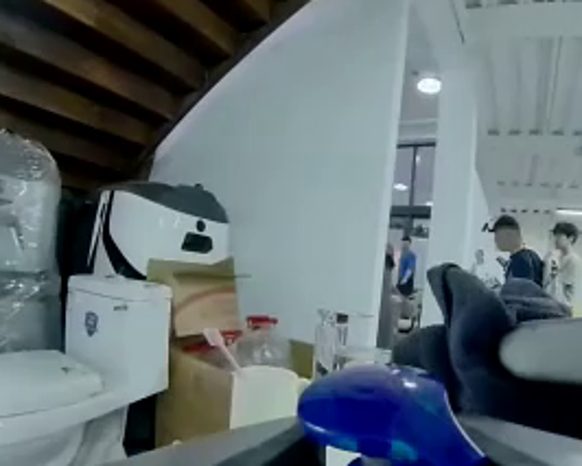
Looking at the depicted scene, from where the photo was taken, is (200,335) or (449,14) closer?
(200,335)

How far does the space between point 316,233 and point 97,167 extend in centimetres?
165.7

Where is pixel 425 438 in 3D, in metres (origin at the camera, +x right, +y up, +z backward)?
(0.029, -0.047, -0.062)

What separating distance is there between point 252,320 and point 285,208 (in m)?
0.52

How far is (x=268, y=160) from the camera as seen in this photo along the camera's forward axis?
5.469 feet

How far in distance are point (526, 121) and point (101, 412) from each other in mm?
3849

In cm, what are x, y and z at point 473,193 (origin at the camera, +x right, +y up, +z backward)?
(118.3, 27.9, -194.4)

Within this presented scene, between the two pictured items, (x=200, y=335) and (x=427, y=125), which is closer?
(x=200, y=335)

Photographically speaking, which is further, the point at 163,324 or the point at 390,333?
the point at 390,333

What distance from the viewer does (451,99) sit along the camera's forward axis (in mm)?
2019

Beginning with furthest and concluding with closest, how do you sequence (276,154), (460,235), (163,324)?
(460,235), (276,154), (163,324)

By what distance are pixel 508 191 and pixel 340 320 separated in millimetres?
4689

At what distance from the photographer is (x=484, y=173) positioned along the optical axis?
4020mm

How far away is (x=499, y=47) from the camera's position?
1962 mm

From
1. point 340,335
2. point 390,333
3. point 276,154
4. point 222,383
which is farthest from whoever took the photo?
point 390,333

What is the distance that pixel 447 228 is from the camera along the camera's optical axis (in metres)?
1.89

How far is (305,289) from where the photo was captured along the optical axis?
1417 millimetres

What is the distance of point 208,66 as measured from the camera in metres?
1.90

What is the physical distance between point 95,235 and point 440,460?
156.4 cm

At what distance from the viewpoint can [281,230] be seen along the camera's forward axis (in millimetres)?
1541

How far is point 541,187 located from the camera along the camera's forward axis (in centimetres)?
381.8

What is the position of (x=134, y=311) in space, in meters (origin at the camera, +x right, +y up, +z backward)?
(-0.446, -0.214, -0.916)

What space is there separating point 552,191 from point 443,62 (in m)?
3.19
